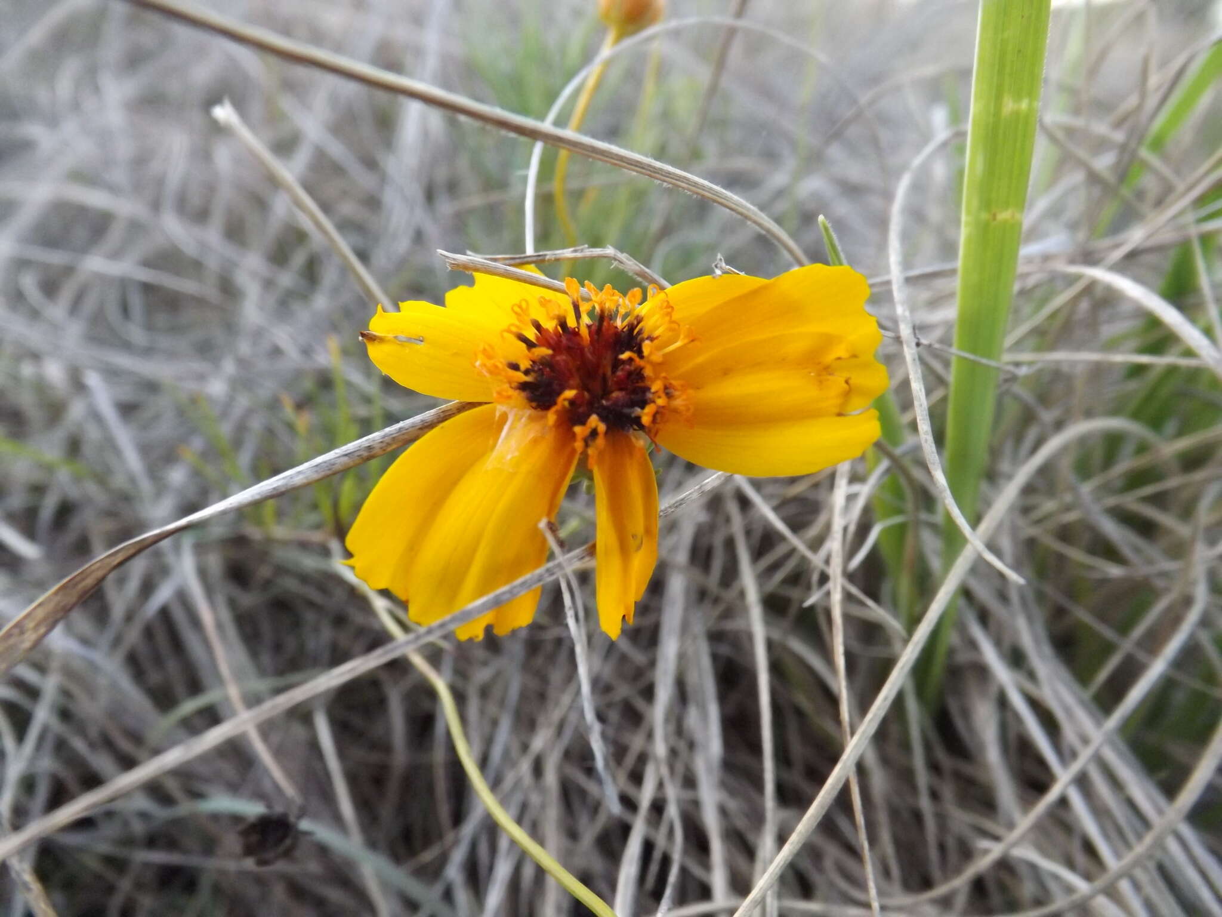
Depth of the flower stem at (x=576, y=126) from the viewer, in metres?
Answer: In camera coordinates, the flower stem at (x=576, y=126) has a depth of 0.110m.
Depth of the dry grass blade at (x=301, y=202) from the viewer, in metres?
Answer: In camera coordinates, the dry grass blade at (x=301, y=202) has a depth of 0.095m.
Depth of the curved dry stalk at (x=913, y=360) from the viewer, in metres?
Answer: In camera coordinates, the curved dry stalk at (x=913, y=360) has a depth of 0.082m.
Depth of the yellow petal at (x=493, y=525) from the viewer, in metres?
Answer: In camera coordinates, the yellow petal at (x=493, y=525) has a depth of 0.077m.
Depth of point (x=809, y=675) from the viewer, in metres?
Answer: In camera coordinates, point (x=809, y=675) has a depth of 0.116m.
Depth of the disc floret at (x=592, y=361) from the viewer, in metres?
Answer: In camera coordinates, the disc floret at (x=592, y=361) has a depth of 0.079m.
